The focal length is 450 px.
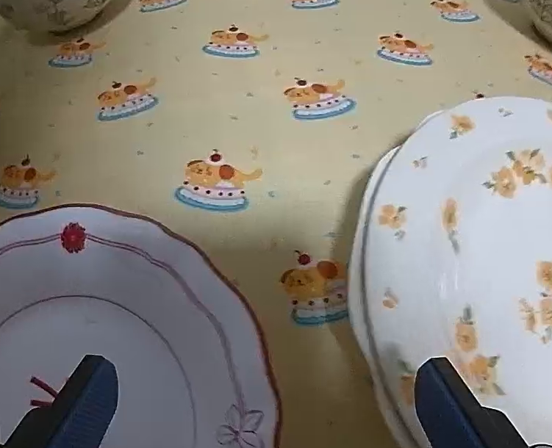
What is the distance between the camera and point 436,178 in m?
0.18

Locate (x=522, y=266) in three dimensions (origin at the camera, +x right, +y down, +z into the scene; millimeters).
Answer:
(113, 18, 185)

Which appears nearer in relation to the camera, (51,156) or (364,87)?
(51,156)

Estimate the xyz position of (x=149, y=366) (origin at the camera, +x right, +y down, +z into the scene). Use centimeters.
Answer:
(-5.2, 5.8, 17.4)

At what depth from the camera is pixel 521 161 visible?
19.7 cm

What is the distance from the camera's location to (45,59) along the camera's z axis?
0.937 ft

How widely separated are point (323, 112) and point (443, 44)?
11.8cm

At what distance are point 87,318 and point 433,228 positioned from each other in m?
0.15

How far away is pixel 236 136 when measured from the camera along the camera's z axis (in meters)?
0.24

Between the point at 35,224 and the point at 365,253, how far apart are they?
0.456 feet

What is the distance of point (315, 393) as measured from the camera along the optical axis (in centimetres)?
17.5

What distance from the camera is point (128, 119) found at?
0.822 ft

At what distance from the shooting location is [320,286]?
0.20m

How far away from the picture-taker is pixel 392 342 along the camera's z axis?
0.473 feet

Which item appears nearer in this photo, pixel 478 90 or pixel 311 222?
pixel 311 222

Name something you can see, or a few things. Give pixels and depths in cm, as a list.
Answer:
- stacked floral plates (548, 283): 18.3 cm

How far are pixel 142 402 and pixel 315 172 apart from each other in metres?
0.14

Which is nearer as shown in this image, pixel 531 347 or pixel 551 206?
pixel 531 347
